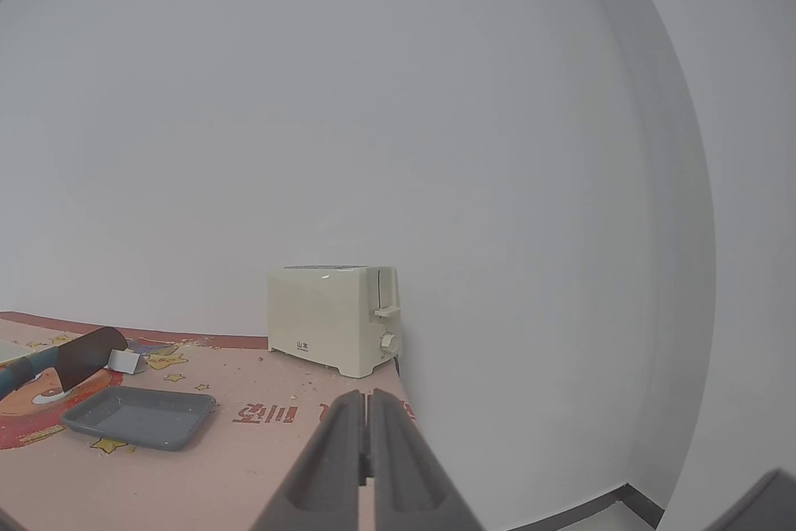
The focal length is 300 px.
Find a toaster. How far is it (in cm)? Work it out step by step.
Location: (337, 317)
Opposite edges: (334, 266), (334, 366)
Span in the image = 366 − 266 = 100 px
True span ≈ 15.3 cm
Depth = focal length × true span ÷ span in the image = 300 × 15.3 ÷ 100 = 45.9 cm
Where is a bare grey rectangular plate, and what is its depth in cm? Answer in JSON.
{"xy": [149, 418], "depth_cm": 24.6}
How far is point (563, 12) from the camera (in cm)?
73.0
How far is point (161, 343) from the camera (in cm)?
52.6
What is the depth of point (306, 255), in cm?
65.0
